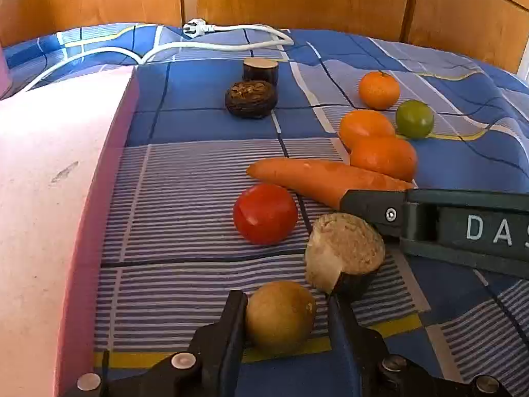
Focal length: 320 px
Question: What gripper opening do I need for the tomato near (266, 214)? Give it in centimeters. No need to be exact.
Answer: Something like 3 centimeters.

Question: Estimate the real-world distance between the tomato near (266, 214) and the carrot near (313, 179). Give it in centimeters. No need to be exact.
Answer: Approximately 4 centimeters.

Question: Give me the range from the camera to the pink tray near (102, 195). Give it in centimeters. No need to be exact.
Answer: 14 centimeters or so.

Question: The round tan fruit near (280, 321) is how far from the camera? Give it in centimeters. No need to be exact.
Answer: 10 centimeters or so.

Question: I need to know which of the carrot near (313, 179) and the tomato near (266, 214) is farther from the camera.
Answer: The carrot is more distant.

